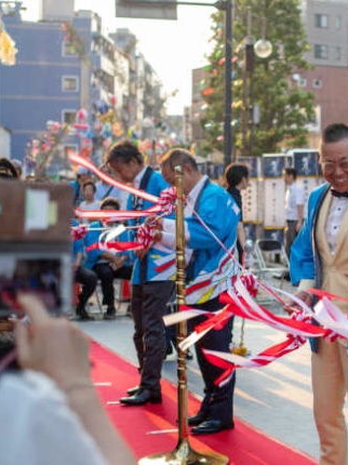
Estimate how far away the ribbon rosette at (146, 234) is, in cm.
589.5
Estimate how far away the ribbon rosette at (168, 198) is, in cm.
562.5
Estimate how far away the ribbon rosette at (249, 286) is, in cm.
488.9
